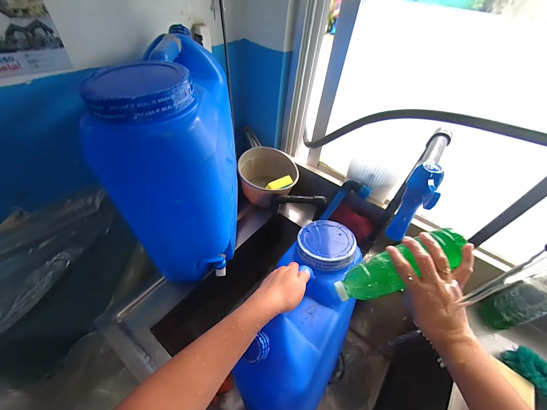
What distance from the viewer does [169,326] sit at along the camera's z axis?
0.557 metres

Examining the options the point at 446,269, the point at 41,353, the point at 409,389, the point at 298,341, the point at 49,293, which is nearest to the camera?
the point at 446,269

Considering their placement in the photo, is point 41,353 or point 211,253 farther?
point 41,353

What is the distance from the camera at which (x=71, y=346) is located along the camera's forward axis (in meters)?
0.711

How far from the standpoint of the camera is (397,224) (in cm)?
26.9

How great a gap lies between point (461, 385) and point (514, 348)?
0.314m

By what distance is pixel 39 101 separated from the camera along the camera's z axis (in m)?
0.380

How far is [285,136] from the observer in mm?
751

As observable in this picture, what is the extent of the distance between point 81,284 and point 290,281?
622mm

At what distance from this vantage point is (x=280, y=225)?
2.351 ft

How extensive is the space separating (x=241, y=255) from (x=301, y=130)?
0.458 metres

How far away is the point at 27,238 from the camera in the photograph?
47.1cm

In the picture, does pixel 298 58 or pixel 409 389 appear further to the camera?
pixel 409 389

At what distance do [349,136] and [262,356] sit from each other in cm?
65.9

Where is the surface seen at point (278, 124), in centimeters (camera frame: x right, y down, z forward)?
(1.5, -24.4, 71.1)

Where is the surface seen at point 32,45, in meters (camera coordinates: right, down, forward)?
(-0.353, -0.235, 0.347)

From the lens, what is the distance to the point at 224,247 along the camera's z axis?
18.50 inches

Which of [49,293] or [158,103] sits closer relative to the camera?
[158,103]

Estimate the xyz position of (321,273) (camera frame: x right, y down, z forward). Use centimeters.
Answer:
(9.3, 13.1, 45.9)

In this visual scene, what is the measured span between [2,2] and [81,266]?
54.0 cm

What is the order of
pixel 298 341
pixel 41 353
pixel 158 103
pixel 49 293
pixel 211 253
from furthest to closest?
pixel 41 353, pixel 49 293, pixel 211 253, pixel 298 341, pixel 158 103

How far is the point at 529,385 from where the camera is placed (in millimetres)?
430

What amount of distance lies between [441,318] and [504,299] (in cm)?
31.2
